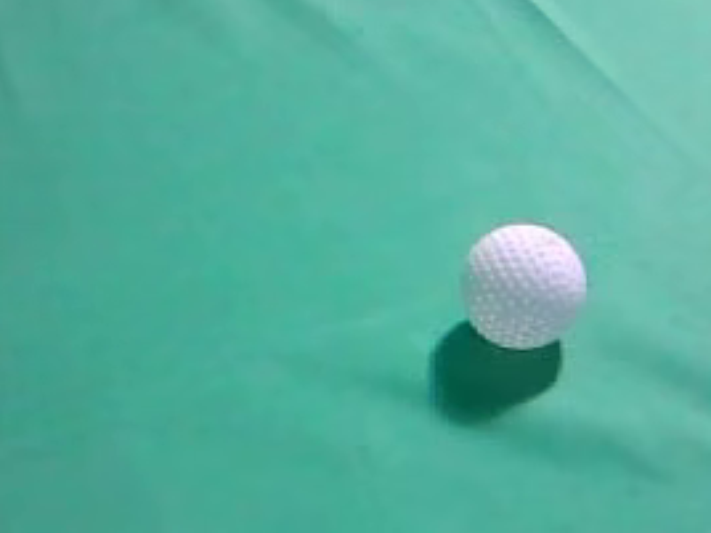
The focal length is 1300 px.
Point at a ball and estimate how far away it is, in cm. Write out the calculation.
Location: (523, 282)
Edges: (525, 224), (525, 348)
Size in the image = 348 - 224 = 124 px
Physical size ≈ 3.9 cm
Depth = focal length × physical size / size in the image = 1300 × 3.9 / 124 = 40.9 cm
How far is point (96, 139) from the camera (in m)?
0.524
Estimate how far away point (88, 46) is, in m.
0.571
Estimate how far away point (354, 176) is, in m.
0.499
